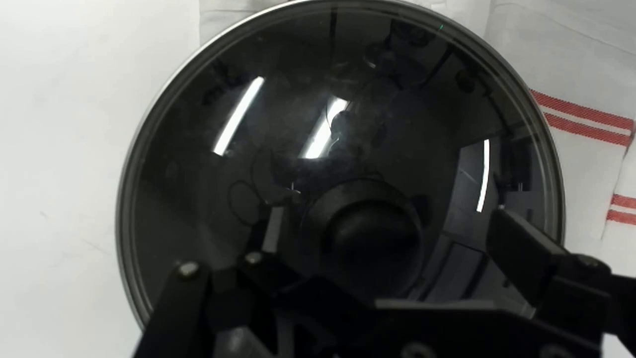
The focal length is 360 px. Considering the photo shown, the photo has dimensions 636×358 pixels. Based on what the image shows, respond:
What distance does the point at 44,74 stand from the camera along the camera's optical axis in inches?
11.33

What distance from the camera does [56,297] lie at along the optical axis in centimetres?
30.4

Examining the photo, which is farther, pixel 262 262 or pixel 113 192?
pixel 113 192

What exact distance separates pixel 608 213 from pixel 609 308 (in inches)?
11.06

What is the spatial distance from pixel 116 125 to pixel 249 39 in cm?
16.2

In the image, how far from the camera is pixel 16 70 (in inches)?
11.26

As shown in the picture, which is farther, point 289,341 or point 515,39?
point 515,39

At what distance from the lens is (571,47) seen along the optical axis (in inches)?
12.28

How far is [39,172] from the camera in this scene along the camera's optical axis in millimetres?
294

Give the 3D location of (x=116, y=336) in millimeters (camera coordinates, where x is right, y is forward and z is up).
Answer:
(-173, 310, -133)

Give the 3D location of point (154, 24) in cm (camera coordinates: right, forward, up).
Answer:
(-13.1, 29.0, 12.4)

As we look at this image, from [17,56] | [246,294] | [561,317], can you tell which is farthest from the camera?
[17,56]

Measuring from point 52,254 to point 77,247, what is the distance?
0.021m

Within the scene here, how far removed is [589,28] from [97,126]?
16.49 inches

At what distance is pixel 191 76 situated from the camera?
200 mm

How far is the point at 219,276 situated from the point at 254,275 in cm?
1.3

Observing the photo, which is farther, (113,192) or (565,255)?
(113,192)

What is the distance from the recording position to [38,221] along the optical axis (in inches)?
11.71

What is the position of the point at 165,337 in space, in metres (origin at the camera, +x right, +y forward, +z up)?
(-0.035, 0.083, -0.036)

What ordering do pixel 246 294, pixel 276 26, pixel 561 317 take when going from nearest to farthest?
pixel 561 317
pixel 246 294
pixel 276 26

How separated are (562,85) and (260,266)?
0.325 m

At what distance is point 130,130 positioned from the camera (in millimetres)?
297

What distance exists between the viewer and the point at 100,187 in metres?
0.299
